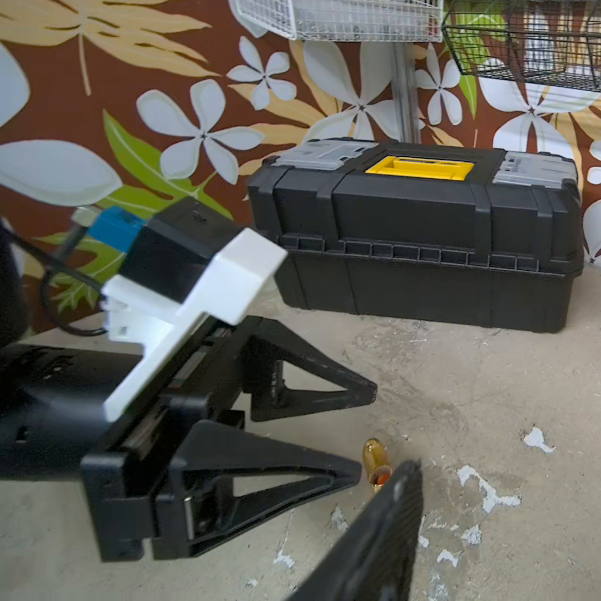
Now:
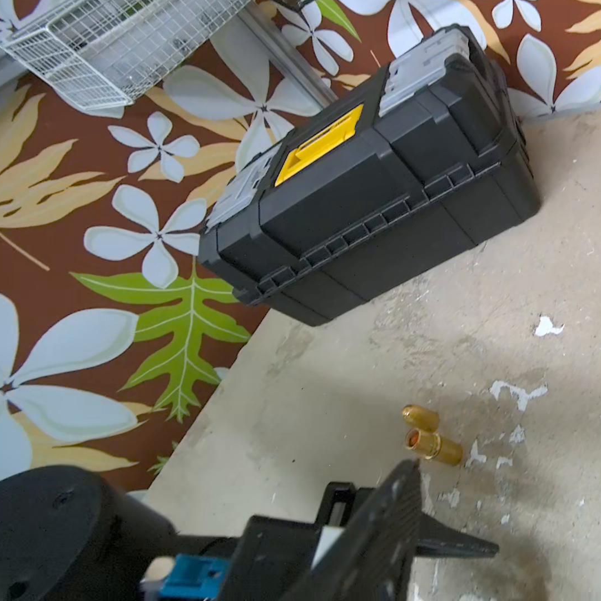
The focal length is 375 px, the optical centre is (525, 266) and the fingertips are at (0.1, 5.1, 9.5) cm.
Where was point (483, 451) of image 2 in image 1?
[428, 534]
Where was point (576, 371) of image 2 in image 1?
[556, 499]
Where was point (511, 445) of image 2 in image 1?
[462, 543]
